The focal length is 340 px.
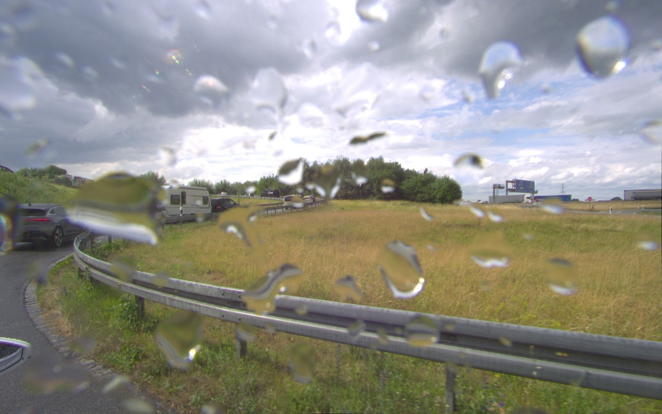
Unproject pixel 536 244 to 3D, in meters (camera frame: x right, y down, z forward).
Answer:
(11.02, 1.62, 18.20)

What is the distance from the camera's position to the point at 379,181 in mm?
79867

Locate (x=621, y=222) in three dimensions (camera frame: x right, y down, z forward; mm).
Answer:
(22723, 662, 26498)

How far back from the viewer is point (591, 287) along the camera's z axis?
7.74m

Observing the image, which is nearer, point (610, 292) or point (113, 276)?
point (113, 276)

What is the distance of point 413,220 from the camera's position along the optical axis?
28826 mm

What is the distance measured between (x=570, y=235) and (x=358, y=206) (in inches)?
1670

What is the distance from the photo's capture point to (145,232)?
16.0 meters

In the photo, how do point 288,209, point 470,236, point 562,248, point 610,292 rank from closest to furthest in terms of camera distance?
1. point 610,292
2. point 562,248
3. point 470,236
4. point 288,209

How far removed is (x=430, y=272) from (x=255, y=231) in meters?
13.0

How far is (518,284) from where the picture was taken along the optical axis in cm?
829

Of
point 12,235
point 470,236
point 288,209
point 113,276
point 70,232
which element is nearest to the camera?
point 113,276

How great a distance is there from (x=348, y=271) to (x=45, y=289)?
21.1 ft

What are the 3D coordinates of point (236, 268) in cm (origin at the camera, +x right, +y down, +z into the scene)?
(-253, 141, 900)

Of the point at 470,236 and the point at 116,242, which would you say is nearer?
the point at 116,242

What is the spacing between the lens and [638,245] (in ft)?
58.3

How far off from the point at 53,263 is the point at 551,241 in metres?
22.4

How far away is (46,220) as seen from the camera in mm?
11559

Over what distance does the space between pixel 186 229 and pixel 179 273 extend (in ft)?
37.6

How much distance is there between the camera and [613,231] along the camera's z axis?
22.3 metres

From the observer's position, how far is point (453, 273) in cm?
811

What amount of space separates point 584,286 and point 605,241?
15.0 metres
